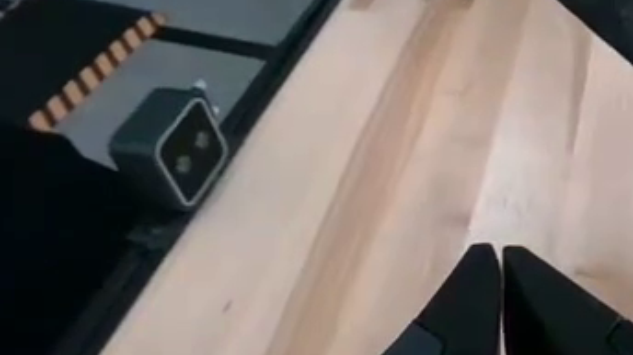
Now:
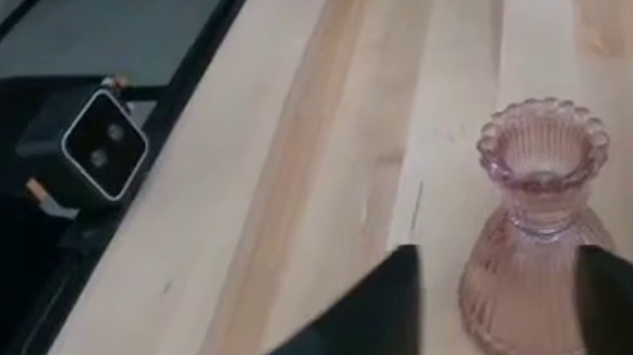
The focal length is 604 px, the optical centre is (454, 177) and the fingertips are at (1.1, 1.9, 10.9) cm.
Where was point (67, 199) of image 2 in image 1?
[147, 197]
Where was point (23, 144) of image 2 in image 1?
[121, 142]
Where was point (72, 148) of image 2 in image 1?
[164, 152]
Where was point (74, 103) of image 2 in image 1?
[172, 108]
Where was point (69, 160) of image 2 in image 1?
[158, 163]
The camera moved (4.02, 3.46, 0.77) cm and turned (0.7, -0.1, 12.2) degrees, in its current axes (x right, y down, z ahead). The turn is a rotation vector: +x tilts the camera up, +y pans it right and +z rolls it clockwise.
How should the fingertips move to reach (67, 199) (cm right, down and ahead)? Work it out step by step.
Match in image 1: (147, 197)
Lens distortion: small
With the camera's turn undone = (147, 197) rotated by (-0.7, 0.1, -12.2) degrees = (160, 269)
Disparity in x = 160 - 67 = 93 px
Pixels from centre = 160 - 454 = -294 px
Depth = (focal length · move right - pixels from centre · move ahead) / disparity = (604 · 4.02 - (-294) · 0.77) / 93 = (2428.08 - (-226.38)) / 93 = 2654.46 / 93 = 28.5 cm
Right of the camera ≈ -18.4 cm
Down from the camera ≈ 1.1 cm
From the fingertips = (right, down, depth) - fingertips = (-18.4, 1.1, 28.5) - (1.1, 1.9, 10.9) = (-19.5, -0.8, 17.6) cm
Is that point where the fingertips would close? no
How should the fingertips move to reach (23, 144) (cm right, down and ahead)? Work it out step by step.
Match in image 1: (121, 142)
Lens distortion: small
With the camera's turn undone = (121, 142) rotated by (-0.7, 0.1, -12.2) degrees = (123, 220)
Disparity in x = 123 - 23 = 100 px
Pixels from centre = 123 - 454 = -331 px
Depth = (focal length · move right - pixels from centre · move ahead) / disparity = (604 · 4.02 - (-331) · 0.77) / 100 = (2428.08 - (-254.87)) / 100 = 2682.95 / 100 = 26.8 cm
Right of the camera ≈ -19.4 cm
Down from the camera ≈ -1.5 cm
From the fingertips = (right, down, depth) - fingertips = (-19.4, -1.5, 26.8) - (1.1, 1.9, 10.9) = (-20.5, -3.4, 15.9) cm
Is that point where the fingertips would close? no
